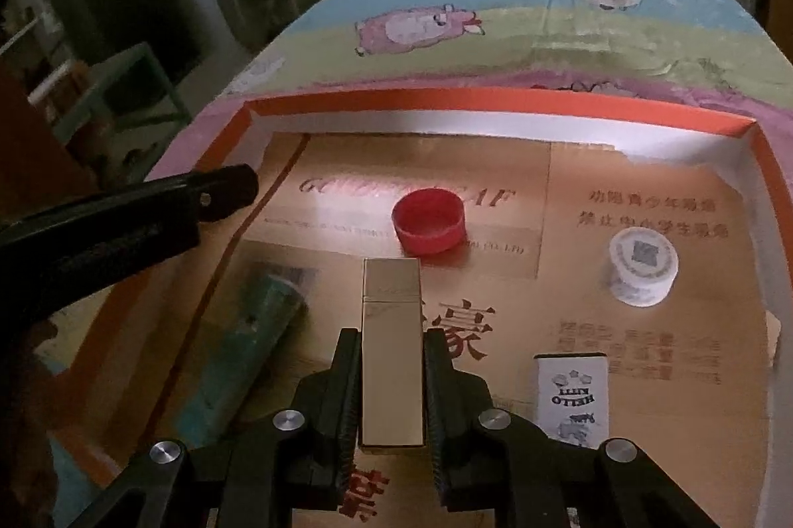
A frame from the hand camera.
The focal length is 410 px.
**Question:** Which way could the red cap located at (430, 215) slide in the image and risk hitting the white cap located at (644, 261), right or left?
**Answer:** right

**Question:** If I flick the white cap located at (644, 261) sideways toward whichever left-or-right border of the image is farthest, does it go right or left?
**Answer:** left

